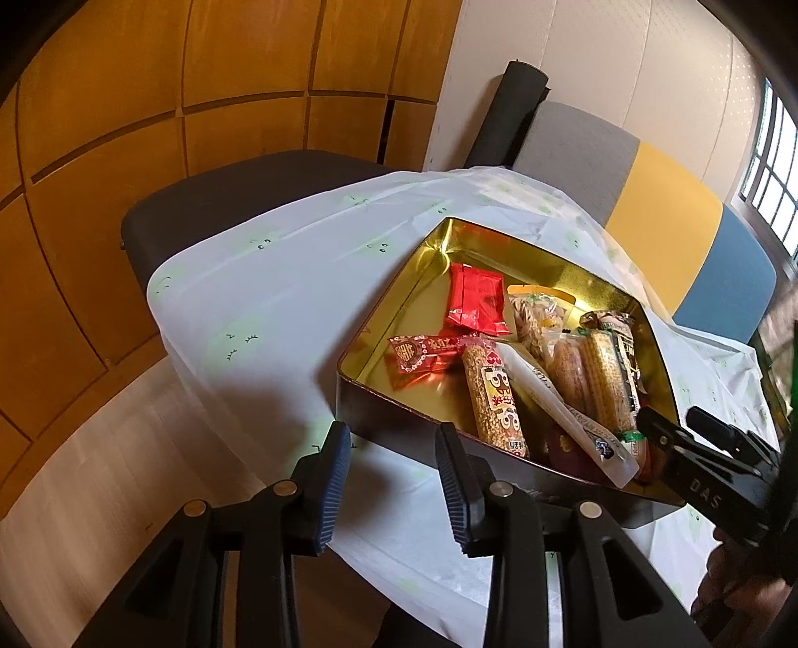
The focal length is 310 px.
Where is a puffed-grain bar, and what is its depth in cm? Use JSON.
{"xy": [491, 394], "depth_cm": 19.5}
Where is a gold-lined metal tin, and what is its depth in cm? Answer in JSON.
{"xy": [399, 319], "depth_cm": 27.6}
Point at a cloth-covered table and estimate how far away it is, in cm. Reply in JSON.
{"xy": [279, 299], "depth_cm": 27.1}
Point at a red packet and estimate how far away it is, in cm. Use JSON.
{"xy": [475, 299], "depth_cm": 28.7}
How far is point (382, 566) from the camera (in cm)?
14.4
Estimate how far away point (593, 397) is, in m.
0.20
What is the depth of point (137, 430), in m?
0.61
